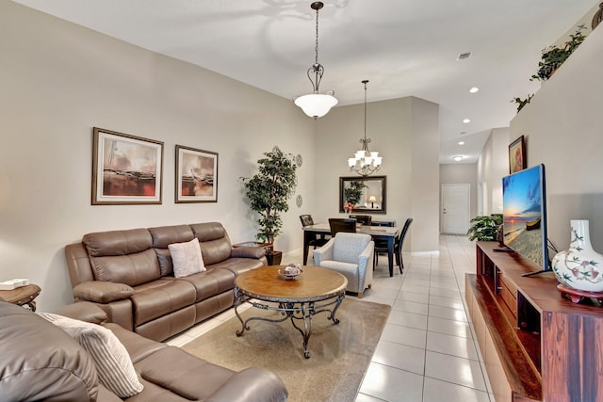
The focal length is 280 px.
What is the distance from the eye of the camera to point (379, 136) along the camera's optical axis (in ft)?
21.8

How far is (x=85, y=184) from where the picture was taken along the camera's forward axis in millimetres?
3072

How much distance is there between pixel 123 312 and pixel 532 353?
2.90 meters

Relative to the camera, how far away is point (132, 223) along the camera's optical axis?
351cm

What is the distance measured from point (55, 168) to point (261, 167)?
2953 mm

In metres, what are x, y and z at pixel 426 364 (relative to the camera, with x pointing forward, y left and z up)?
(2.28, -1.00, -1.31)

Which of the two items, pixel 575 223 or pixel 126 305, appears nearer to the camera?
pixel 575 223

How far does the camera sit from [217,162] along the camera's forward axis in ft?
15.2

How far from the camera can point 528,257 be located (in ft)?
6.36

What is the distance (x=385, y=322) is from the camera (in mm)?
3045

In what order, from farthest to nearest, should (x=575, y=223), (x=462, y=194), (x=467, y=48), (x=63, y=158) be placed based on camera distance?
(x=462, y=194), (x=467, y=48), (x=63, y=158), (x=575, y=223)

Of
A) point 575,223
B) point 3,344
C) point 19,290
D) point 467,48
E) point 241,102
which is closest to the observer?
point 3,344

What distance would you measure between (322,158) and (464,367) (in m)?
5.68

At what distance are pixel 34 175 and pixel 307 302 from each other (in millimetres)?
2844

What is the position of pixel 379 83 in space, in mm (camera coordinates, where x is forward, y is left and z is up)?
(5375, -1470, 2227)

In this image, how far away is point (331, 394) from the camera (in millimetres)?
1920

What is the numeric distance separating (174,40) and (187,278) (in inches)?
114

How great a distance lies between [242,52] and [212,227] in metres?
2.51

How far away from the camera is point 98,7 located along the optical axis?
2.82 meters

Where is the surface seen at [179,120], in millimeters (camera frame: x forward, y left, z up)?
(4043, 1736, 1139)

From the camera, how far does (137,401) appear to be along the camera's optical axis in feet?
4.02

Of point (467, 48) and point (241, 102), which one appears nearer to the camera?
point (467, 48)

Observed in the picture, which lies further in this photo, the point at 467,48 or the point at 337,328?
the point at 467,48
